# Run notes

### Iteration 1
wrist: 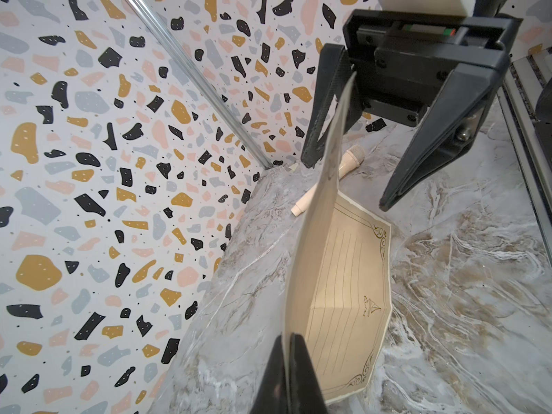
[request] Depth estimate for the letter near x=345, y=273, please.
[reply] 20.8 centimetres
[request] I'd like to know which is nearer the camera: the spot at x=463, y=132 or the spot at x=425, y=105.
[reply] The spot at x=463, y=132
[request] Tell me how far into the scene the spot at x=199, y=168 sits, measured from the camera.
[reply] 75.8 centimetres
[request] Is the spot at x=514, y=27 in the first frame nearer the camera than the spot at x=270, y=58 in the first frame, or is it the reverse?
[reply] The spot at x=514, y=27 in the first frame

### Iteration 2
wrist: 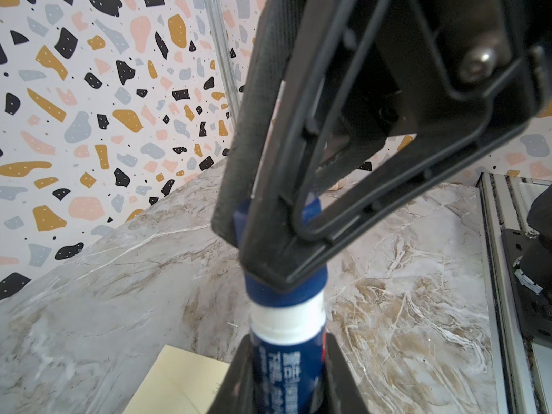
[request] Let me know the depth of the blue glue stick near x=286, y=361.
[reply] 6.7 centimetres
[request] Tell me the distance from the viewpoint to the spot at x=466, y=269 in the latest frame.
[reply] 33.9 centimetres
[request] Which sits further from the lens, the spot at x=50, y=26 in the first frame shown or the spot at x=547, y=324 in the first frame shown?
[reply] The spot at x=50, y=26 in the first frame shown
